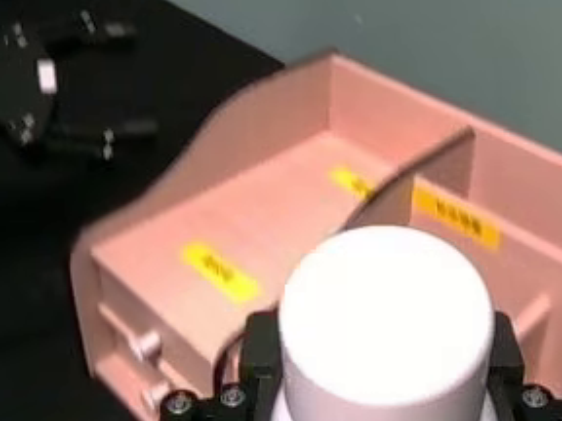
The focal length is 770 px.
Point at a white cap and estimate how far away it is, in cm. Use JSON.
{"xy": [383, 312], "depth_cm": 12.4}
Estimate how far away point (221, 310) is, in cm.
35.1
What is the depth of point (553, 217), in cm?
38.9
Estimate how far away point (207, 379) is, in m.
0.337
